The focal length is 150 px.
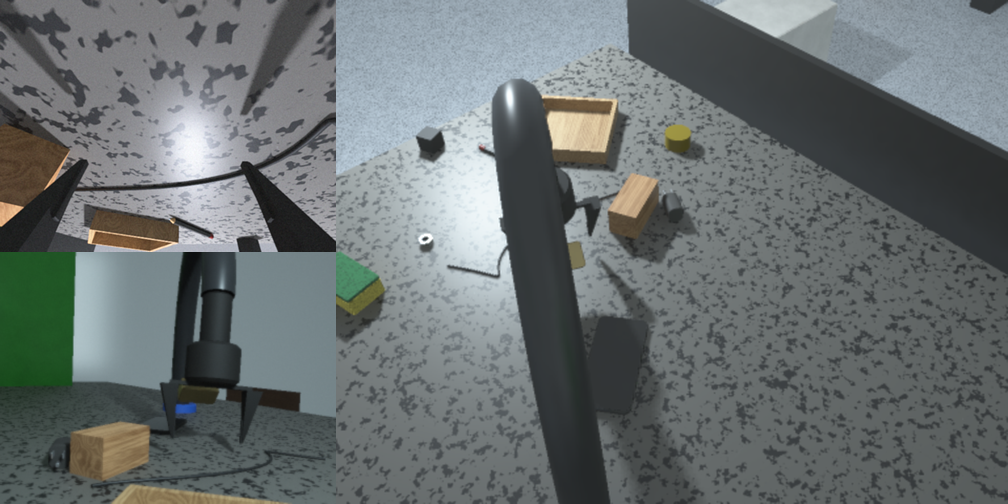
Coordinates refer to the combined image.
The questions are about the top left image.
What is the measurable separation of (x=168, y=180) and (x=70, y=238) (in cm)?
55.5

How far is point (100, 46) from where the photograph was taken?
7.1 cm

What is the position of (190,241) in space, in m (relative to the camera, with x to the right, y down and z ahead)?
(0.059, 0.295, 0.384)

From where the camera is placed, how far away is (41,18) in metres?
0.06

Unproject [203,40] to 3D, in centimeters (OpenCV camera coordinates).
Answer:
(1.6, -3.8, 6.6)

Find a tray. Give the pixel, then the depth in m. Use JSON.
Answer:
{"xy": [131, 229], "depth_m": 0.249}

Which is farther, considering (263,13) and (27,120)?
(27,120)

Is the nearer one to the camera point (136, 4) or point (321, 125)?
point (136, 4)

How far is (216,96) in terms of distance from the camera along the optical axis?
85 millimetres

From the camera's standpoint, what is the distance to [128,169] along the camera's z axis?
0.489 ft

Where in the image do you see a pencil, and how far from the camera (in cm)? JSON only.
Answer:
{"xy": [191, 227], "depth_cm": 26.6}

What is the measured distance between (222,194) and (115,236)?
316 mm

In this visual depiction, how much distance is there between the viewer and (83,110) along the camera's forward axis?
99 millimetres

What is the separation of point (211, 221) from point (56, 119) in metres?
0.27

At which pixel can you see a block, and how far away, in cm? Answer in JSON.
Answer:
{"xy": [25, 168], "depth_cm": 10.6}

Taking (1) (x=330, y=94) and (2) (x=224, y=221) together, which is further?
(2) (x=224, y=221)

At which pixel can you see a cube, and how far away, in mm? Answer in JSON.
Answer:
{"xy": [248, 245], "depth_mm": 309}

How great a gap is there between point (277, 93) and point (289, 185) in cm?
12.1

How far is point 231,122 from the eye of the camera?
9.8 centimetres

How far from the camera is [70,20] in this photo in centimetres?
6.4

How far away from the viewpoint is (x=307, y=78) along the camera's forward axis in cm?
7.5
